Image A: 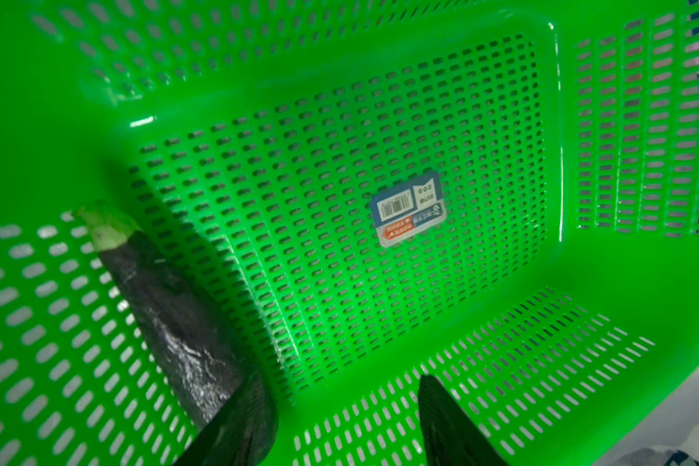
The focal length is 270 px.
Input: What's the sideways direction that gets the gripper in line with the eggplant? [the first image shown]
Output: Left.
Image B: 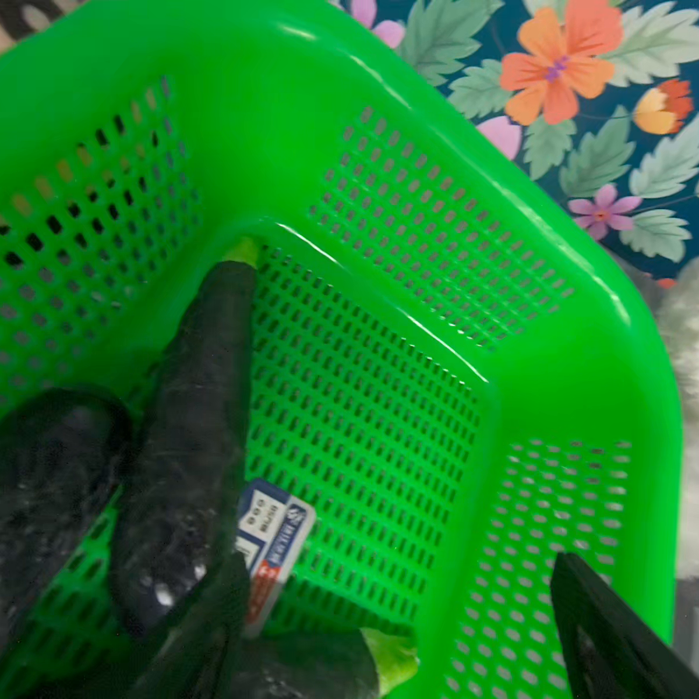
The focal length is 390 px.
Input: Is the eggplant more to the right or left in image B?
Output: Left.
